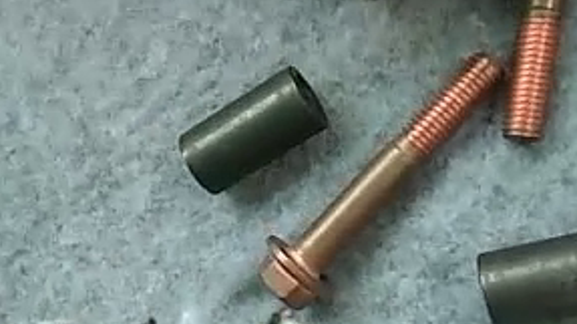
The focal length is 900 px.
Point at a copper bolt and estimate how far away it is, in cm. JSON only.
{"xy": [294, 268], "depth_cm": 21.4}
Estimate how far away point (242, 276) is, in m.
0.235
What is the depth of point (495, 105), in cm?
21.3
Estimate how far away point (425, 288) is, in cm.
21.7
